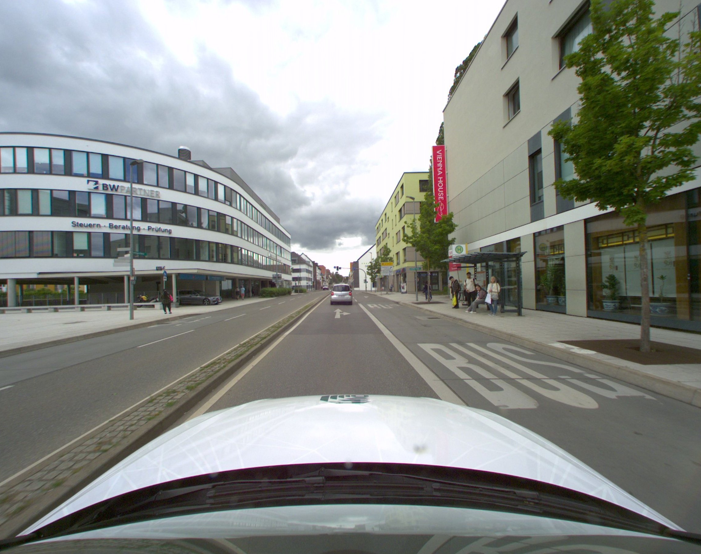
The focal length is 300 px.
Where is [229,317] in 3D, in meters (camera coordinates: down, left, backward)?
(2.12, 6.38, -15.30)

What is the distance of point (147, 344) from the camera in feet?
27.3

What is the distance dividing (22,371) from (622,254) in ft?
53.0

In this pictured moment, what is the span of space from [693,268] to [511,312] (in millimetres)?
5487

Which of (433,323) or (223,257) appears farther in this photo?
(223,257)

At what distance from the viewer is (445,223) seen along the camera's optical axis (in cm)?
1945

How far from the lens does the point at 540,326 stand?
29.1 feet

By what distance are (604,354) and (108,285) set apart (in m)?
45.6

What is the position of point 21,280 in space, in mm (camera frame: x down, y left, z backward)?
(369, 33963, -29347)

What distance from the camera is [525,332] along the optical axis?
8.13m

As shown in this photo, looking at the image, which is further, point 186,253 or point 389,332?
point 186,253

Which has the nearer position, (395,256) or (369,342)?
(369,342)

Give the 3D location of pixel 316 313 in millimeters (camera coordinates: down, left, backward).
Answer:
(1890, 1799, -15182)

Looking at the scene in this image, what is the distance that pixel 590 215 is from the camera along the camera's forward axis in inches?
408

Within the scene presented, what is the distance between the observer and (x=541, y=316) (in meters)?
11.0

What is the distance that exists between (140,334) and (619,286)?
16537 millimetres

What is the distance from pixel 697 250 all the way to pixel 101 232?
37154 mm

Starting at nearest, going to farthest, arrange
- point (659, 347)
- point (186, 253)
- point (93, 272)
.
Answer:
1. point (659, 347)
2. point (93, 272)
3. point (186, 253)

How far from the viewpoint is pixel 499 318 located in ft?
36.4

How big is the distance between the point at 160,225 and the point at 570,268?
3349cm

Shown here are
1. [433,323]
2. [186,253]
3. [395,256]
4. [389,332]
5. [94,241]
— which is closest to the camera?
[389,332]

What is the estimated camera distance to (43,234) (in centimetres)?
2525

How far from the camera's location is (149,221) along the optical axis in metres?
29.1
